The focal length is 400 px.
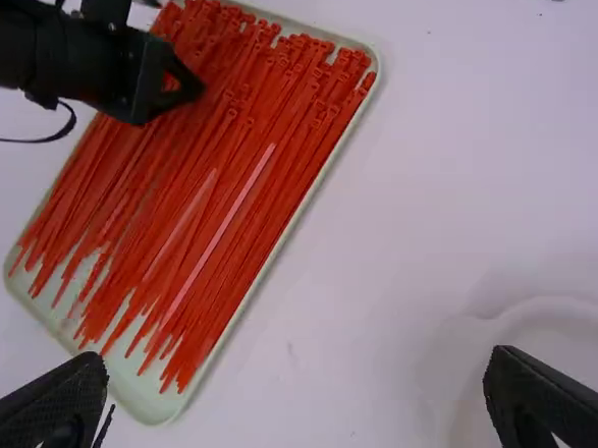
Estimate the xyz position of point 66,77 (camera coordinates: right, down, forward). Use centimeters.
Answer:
(-15.4, -9.7, 26.1)

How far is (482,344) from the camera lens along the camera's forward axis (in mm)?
240

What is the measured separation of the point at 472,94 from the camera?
32.0 cm

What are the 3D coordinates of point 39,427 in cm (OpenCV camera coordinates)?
(-4.7, 3.7, 7.1)

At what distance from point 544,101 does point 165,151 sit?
32.9cm

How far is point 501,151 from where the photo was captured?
11.94 inches

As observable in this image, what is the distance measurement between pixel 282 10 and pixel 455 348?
0.345m

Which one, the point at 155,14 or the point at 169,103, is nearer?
the point at 169,103

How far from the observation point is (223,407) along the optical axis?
32.0cm

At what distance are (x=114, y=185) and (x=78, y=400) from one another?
356mm

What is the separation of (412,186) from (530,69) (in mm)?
129

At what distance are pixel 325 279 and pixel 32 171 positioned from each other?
363mm

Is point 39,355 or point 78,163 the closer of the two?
point 39,355

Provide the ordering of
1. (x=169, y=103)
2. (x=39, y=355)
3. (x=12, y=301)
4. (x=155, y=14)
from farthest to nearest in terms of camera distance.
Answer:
(x=155, y=14)
(x=12, y=301)
(x=39, y=355)
(x=169, y=103)

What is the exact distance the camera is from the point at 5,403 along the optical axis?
6.7cm

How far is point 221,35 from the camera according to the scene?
0.402 meters

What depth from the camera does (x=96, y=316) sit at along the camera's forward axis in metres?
0.374

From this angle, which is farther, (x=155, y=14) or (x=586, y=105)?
(x=155, y=14)

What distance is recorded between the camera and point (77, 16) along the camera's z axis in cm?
27.2

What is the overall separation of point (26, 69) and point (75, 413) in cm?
24.4

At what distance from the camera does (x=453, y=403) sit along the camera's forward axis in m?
0.238

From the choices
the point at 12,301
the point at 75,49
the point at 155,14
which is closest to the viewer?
the point at 75,49

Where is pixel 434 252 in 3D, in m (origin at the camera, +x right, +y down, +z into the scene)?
(0.102, 0.021, 0.301)
